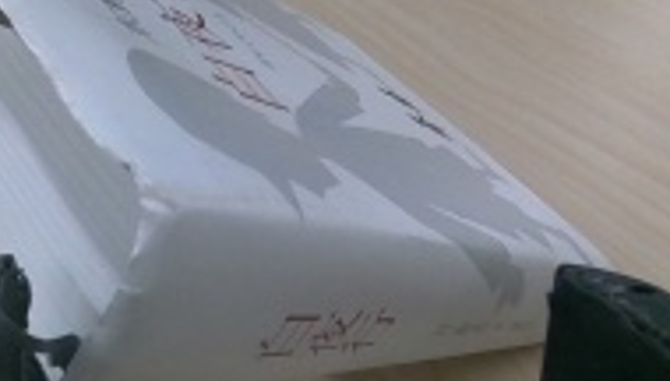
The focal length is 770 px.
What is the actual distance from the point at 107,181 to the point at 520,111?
11.24 inches

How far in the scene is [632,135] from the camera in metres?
0.345

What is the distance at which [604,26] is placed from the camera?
1.305 ft

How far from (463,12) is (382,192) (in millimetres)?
254

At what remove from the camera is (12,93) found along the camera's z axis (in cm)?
11.3

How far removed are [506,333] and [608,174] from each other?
0.123m

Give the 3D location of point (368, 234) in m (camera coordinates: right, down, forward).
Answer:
(0.006, 0.009, 0.152)

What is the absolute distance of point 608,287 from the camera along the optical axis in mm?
91

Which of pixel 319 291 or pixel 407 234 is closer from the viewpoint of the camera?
pixel 319 291

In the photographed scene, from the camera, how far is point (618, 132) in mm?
346

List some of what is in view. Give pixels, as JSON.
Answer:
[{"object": "book", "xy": [213, 142]}]

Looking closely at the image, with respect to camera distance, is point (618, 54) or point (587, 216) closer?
point (587, 216)

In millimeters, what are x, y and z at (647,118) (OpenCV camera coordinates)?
(130, -29, 353)

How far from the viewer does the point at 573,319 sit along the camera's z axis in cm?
9.3

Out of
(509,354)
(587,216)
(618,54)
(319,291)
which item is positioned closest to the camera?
(319,291)

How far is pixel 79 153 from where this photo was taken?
98 mm

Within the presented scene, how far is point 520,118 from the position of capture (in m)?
0.354

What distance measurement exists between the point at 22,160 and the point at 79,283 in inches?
1.01
